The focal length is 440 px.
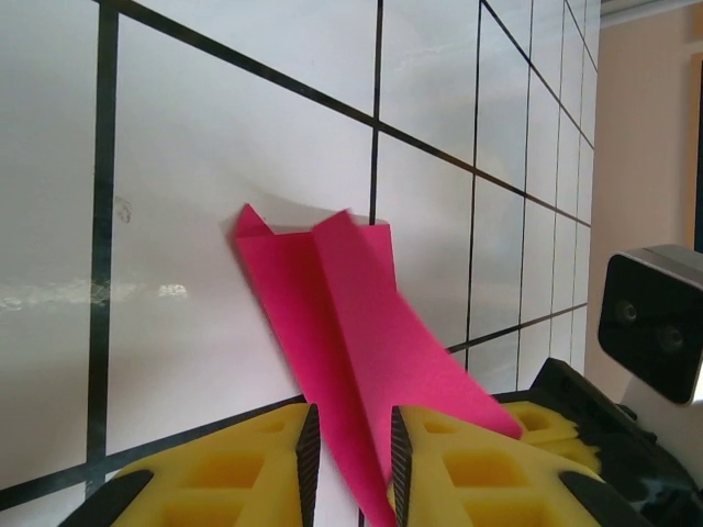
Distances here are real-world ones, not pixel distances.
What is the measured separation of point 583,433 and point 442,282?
9.4cm

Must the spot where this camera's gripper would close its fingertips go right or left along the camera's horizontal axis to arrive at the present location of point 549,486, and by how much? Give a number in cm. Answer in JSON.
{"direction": "right", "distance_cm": 2.7}

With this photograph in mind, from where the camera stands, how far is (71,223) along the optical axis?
0.286 feet

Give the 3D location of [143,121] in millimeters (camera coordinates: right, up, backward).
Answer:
(-47, 33, -98)

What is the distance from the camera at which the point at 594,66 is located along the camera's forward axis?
0.543 m

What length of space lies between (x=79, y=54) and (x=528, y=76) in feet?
1.050

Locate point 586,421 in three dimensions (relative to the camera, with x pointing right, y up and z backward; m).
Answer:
(0.087, -0.057, -0.159)

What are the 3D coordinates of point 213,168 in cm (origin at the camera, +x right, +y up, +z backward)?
(-3.5, 2.5, -11.3)

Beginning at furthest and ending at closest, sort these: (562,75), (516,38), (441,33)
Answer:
(562,75) → (516,38) → (441,33)

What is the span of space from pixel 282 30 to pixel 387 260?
0.092 m

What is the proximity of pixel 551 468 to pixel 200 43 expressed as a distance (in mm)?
118

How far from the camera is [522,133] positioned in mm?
318

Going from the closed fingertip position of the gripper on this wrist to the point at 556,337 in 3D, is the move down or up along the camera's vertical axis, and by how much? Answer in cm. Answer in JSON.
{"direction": "down", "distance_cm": 3.7}

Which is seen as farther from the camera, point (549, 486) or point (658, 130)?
point (658, 130)

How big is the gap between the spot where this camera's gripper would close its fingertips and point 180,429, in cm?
4.6

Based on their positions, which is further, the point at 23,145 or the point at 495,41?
the point at 495,41

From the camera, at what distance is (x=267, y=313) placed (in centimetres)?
12.9

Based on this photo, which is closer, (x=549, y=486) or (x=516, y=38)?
(x=549, y=486)

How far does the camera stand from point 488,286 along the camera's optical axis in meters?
0.274

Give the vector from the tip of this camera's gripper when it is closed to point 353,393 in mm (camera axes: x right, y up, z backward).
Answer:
(0, -8, -50)

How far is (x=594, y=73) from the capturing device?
545 millimetres

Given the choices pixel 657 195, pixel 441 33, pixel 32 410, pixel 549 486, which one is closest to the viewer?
pixel 549 486

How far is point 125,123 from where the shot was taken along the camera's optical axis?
0.094m

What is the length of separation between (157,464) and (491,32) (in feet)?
0.939

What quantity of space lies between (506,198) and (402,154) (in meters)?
0.137

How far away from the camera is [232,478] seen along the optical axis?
0.241 ft

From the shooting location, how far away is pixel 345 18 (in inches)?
5.99
